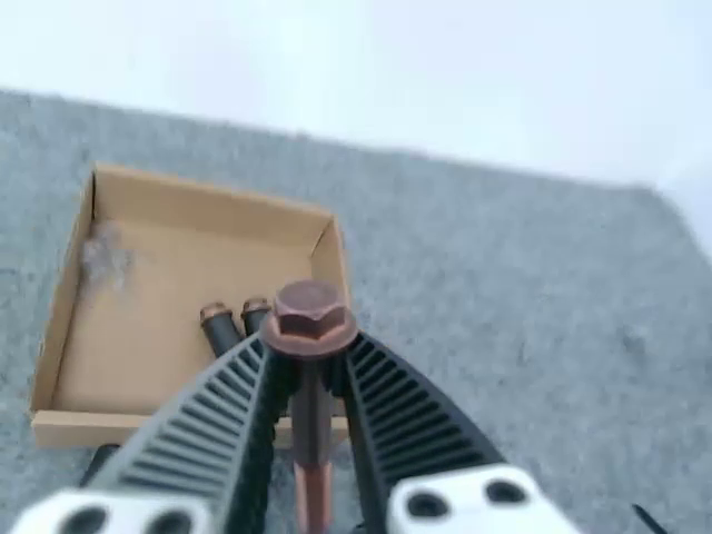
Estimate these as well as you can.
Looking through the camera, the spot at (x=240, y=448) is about 8cm away.
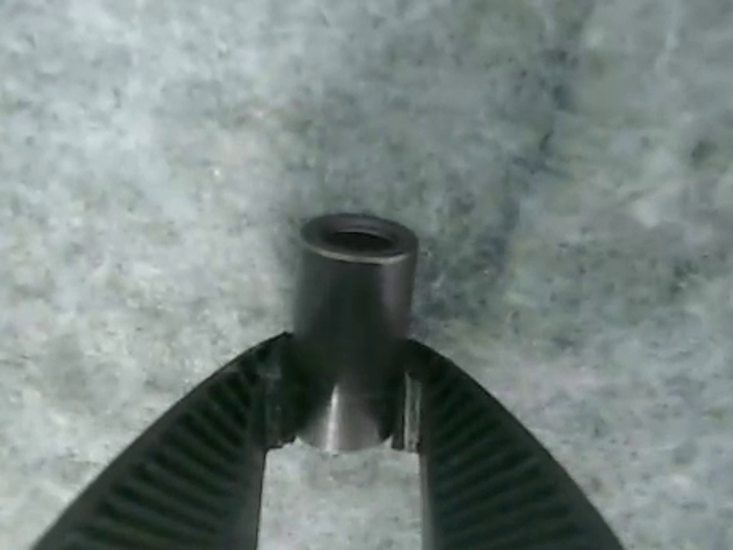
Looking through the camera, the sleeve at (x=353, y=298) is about 11cm away.
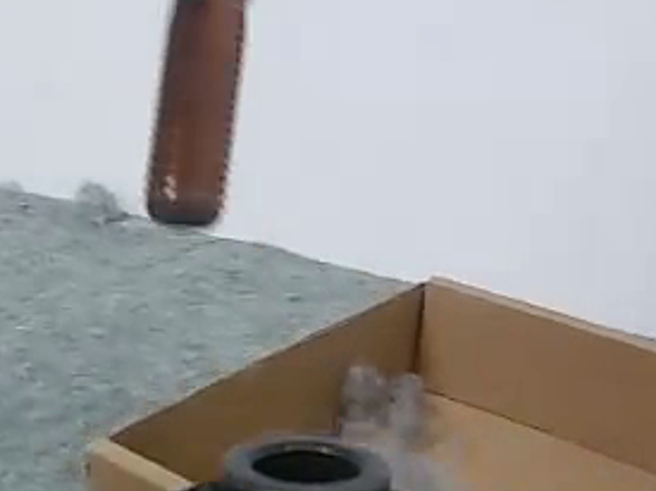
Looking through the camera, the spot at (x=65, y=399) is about 36cm away.
